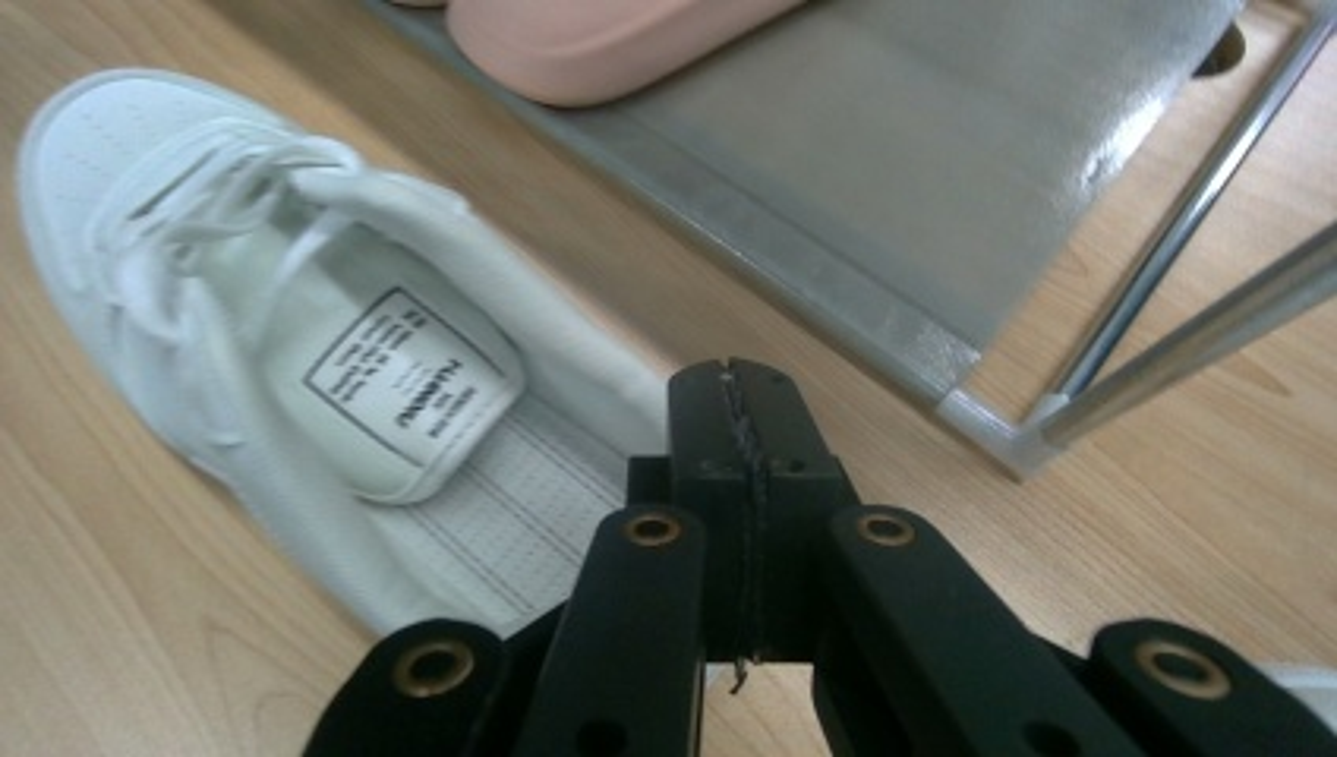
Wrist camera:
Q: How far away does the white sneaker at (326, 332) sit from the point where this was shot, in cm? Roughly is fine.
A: The camera is 18 cm from the white sneaker at (326, 332).
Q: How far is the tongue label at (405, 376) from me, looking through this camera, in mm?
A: 184 mm.
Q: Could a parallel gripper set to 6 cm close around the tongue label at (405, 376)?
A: Yes
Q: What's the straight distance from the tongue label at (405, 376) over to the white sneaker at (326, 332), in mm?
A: ~24 mm
